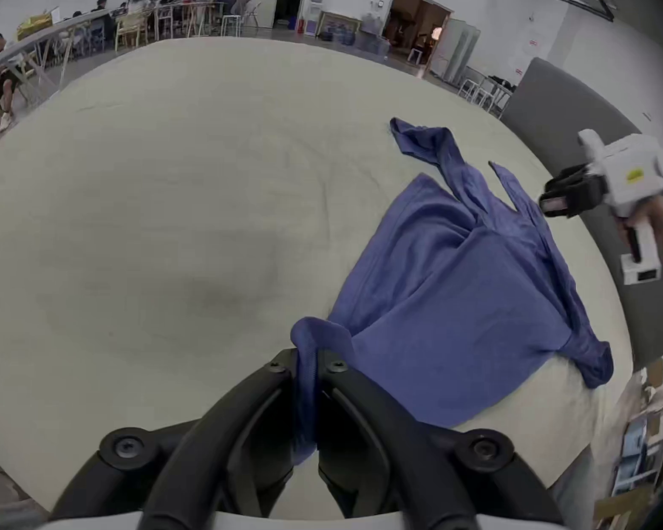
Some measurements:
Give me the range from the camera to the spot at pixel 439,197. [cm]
30.4 centimeters
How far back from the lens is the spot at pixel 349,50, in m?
3.834 meters
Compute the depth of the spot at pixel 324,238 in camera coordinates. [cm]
22.4 centimeters
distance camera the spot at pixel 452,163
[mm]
360 millimeters
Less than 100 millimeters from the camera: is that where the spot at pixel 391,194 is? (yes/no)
no
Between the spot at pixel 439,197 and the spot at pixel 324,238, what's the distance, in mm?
186 millimeters
